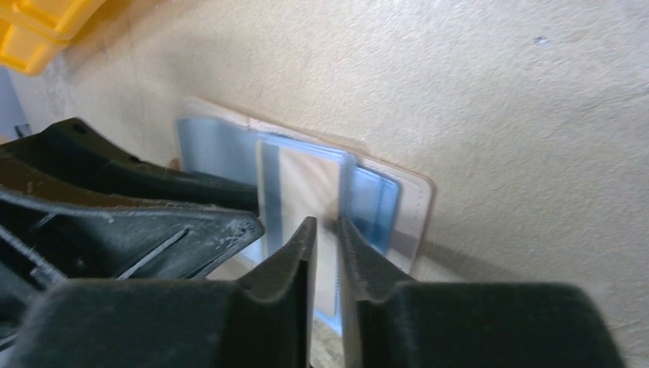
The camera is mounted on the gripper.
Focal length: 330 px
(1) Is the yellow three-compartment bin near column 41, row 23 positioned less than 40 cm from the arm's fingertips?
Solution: yes
